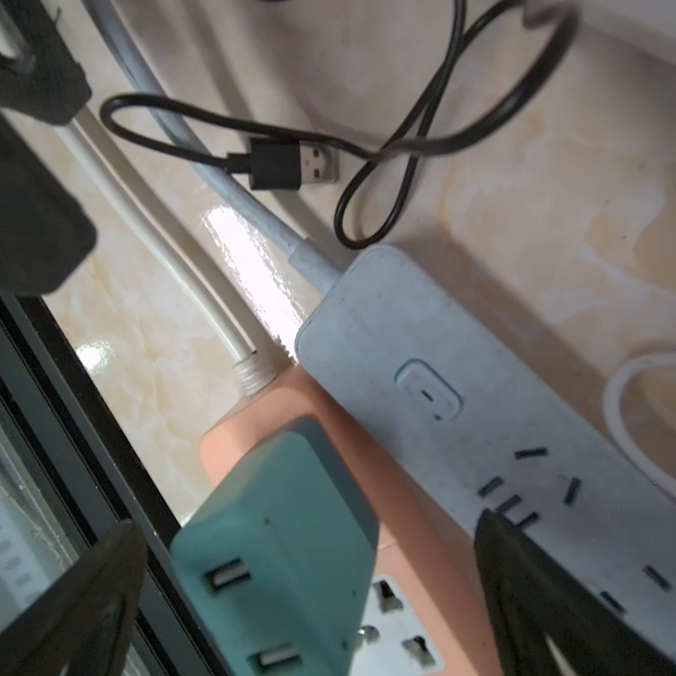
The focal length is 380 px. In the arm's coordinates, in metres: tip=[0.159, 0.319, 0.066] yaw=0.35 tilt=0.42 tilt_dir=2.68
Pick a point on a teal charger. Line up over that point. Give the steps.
Teal charger: pixel (273, 552)
Where the gripper would land: (311, 544)
Error right in the picture ≈ -0.002 m
Error up in the picture ≈ 0.011 m (measured in the arm's xy plane; from this camera angle, the point appears below the landing spot)
Picture right, in the arm's axes = (cos(yaw), sin(yaw)) = (cos(0.35), sin(0.35)) = (0.939, 0.343)
Picture up, in the arm's axes = (-sin(yaw), cos(yaw)) = (-0.343, 0.939)
Move = error right * picture right + error up * picture up = -0.002 * (0.939, 0.343) + 0.011 * (-0.343, 0.939) = (-0.006, 0.010) m
Target = tip + move = (0.159, 0.319) + (-0.006, 0.010) = (0.153, 0.329) m
Length of the move = sqrt((-0.006)^2 + 0.010^2) = 0.012 m
Lined up to begin with (within 0.02 m)? 0.012 < 0.02, so yes
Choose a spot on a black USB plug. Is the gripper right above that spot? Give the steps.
Black USB plug: pixel (281, 165)
Where the gripper would land: (311, 544)
Error right in the picture ≈ -0.021 m
Error up in the picture ≈ 0.094 m
Picture right, in the arm's axes = (cos(yaw), sin(yaw)) = (cos(0.35), sin(0.35)) = (0.939, 0.343)
Picture up, in the arm's axes = (-sin(yaw), cos(yaw)) = (-0.343, 0.939)
Move = error right * picture right + error up * picture up = -0.021 * (0.939, 0.343) + 0.094 * (-0.343, 0.939) = (-0.052, 0.081) m
Target = tip + move = (0.159, 0.319) + (-0.052, 0.081) = (0.107, 0.400) m
Length of the move = sqrt((-0.052)^2 + 0.081^2) = 0.096 m
Lined up (within 0.02 m)? 0.096 >= 0.02, so no
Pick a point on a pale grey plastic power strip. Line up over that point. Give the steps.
Pale grey plastic power strip: pixel (472, 423)
Where the gripper would land: (311, 544)
Error right in the picture ≈ 0.039 m
Error up in the picture ≈ 0.024 m
Picture right, in the arm's axes = (cos(yaw), sin(yaw)) = (cos(0.35), sin(0.35)) = (0.939, 0.343)
Picture up, in the arm's axes = (-sin(yaw), cos(yaw)) = (-0.343, 0.939)
Move = error right * picture right + error up * picture up = 0.039 * (0.939, 0.343) + 0.024 * (-0.343, 0.939) = (0.028, 0.036) m
Target = tip + move = (0.159, 0.319) + (0.028, 0.036) = (0.187, 0.355) m
Length of the move = sqrt(0.028^2 + 0.036^2) = 0.046 m
Lined up to begin with (within 0.02 m)? 0.046 >= 0.02, so no
